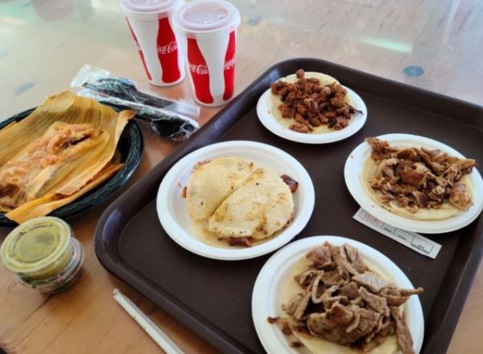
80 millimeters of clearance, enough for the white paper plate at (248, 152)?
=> no
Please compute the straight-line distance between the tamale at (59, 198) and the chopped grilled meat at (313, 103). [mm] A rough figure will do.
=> 310 millimeters
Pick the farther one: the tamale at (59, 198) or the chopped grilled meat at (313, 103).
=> the chopped grilled meat
